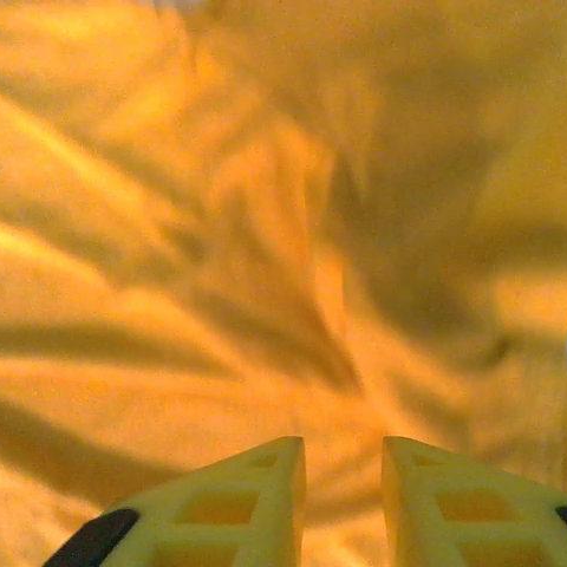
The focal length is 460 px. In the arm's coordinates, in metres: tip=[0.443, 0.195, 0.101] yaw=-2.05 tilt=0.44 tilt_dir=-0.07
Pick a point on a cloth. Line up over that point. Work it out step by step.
Cloth: at (252, 223)
Where the gripper would land: (382, 367)
Error right in the image ≈ -0.050 m
Error up in the image ≈ 0.055 m
Image right, in the arm's axes = (cos(yaw), sin(yaw)) = (cos(-2.05), sin(-2.05)) = (-0.461, -0.887)
Image up, in the arm's axes = (-sin(yaw), cos(yaw)) = (0.887, -0.461)
Move = error right × image right + error up × image up = -0.050 × (-0.461, -0.887) + 0.055 × (0.887, -0.461) = (0.072, 0.019) m
Goal = tip + move = (0.443, 0.195) + (0.072, 0.019) = (0.515, 0.214) m
Distance to move = √(0.072² + 0.019²) = 0.074 m
Lined up before the move (within 0.02 m)? 0.074 ≥ 0.02, so no
